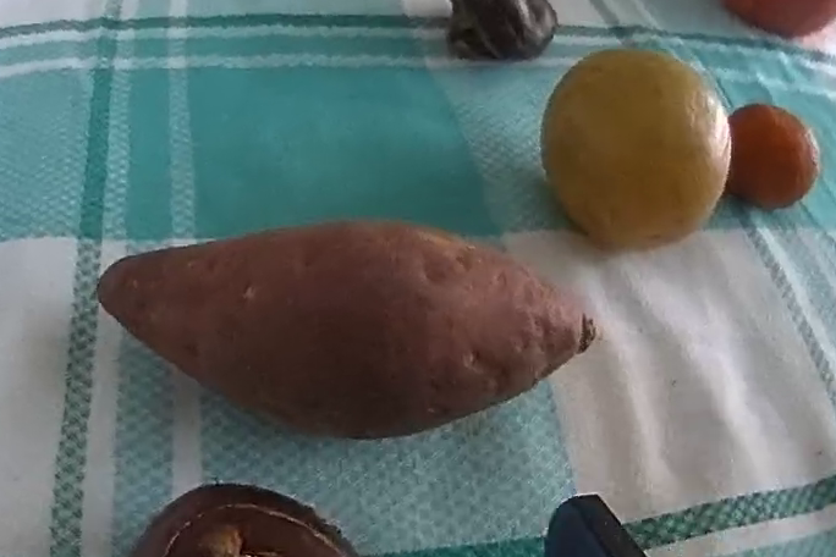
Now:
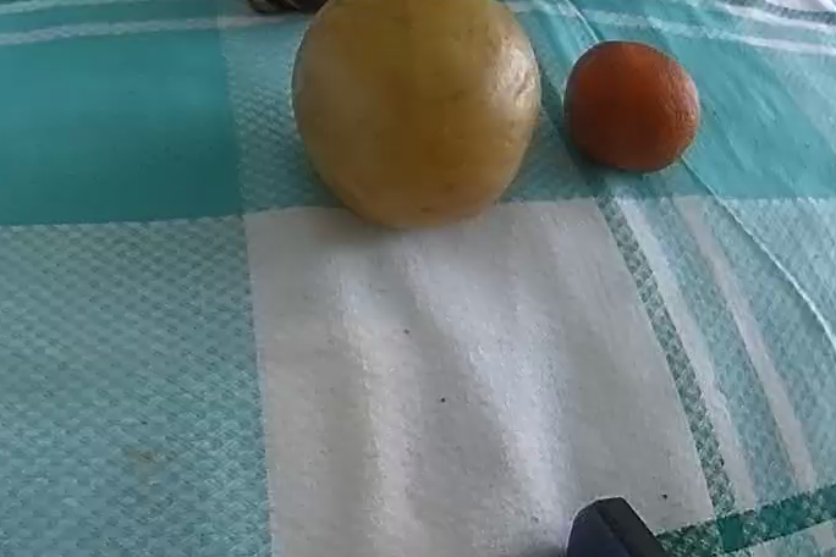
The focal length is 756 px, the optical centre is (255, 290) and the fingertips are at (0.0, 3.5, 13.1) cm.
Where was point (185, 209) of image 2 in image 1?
[455, 228]
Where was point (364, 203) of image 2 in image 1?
[607, 229]
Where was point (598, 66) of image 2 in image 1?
[748, 123]
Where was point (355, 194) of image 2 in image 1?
[602, 222]
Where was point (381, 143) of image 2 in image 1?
[633, 183]
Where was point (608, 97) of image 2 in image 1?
[756, 148]
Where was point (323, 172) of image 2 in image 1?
[569, 202]
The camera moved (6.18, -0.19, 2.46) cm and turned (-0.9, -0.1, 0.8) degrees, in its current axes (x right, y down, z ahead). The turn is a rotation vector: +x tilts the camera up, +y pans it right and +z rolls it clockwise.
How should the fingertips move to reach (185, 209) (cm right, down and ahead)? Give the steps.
In image 1: (455, 228)
Lens distortion: small
Corrected for the turn = (455, 228) rotated by (0.9, 0.1, -0.8) degrees = (456, 213)
Parallax in x = 456 - 185 = 271 px
Pixels from centre = 456 - 255 = 201 px
Depth = (focal length * move right - pixels from centre * move ahead) / parallax = (756 * 6.18 - 201 * 2.46) / 271 = (4672.08 - 494.46) / 271 = 4177.62 / 271 = 15.4 cm
Right of the camera = (x - centre x) * depth / focal length = (185 - 255) * 15.4 / 756 = -1.4 cm
Down from the camera = (y - centre y) * depth / focal length = (209 - 290) * 15.4 / 756 = -1.7 cm
Offset = (right, down, depth) - fingertips = (-1.4, -1.7, 15.4) - (0.0, 3.5, 13.1) = (-1.4, -5.2, 2.3) cm
Between the fingers? no
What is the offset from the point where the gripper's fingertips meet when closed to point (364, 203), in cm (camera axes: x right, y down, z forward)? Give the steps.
In image 1: (607, 229)
Lens distortion: too large to triangulate
Estimated depth ≈ 13.7 cm
Right of the camera = (x - centre x) * depth / focal length = (364 - 255) * 13.7 / 756 = 2.0 cm
Down from the camera = (y - centre y) * depth / focal length = (203 - 290) * 13.7 / 756 = -1.6 cm
Offset = (right, down, depth) - fingertips = (2.0, -1.6, 13.7) - (0.0, 3.5, 13.1) = (2.0, -5.1, 0.6) cm
Between the fingers? no
